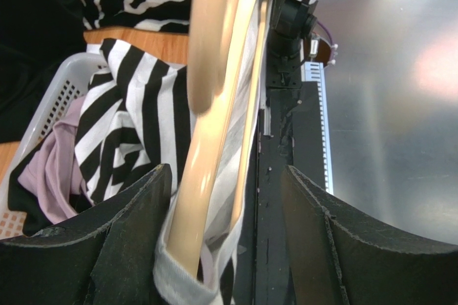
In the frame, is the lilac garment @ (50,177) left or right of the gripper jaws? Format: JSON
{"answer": "left"}
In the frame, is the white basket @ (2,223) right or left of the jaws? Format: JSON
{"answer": "left"}
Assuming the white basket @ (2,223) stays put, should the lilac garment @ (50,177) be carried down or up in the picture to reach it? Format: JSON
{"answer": "down"}
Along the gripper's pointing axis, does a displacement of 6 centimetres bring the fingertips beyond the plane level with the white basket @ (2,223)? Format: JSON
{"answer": false}
